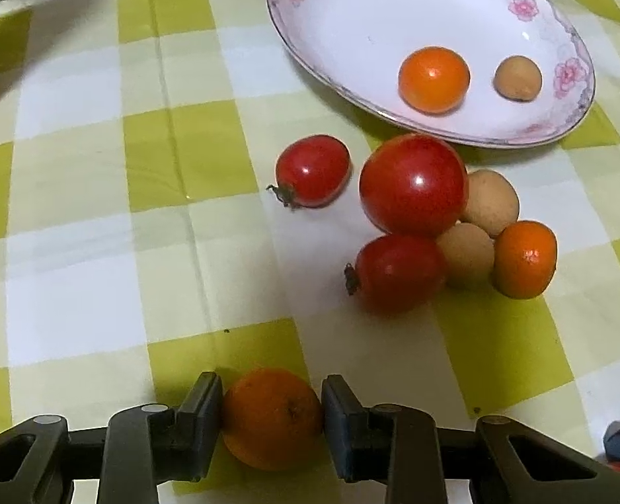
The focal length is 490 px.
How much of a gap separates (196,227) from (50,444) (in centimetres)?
12.3

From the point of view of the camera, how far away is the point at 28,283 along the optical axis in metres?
0.169

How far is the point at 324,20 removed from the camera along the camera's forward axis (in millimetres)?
246

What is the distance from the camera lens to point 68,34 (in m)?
0.235

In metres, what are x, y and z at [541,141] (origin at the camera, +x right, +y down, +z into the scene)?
(0.102, -0.048, 0.196)

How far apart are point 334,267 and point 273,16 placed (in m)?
0.118

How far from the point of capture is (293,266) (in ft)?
0.621

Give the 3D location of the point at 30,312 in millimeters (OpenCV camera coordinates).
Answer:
(-105, 22, 164)

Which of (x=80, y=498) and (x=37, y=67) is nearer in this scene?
(x=80, y=498)

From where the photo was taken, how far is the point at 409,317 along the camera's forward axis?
186 mm

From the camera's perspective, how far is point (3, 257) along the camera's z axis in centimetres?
17.2

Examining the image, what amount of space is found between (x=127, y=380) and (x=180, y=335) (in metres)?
0.025

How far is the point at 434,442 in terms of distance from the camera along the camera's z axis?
0.288ft

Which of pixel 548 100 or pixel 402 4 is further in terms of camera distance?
pixel 402 4

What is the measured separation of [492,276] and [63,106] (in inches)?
8.28

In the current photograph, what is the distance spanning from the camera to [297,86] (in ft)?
0.765

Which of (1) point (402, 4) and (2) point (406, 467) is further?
(1) point (402, 4)

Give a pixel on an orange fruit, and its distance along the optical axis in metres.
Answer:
(271,419), 0.129 metres
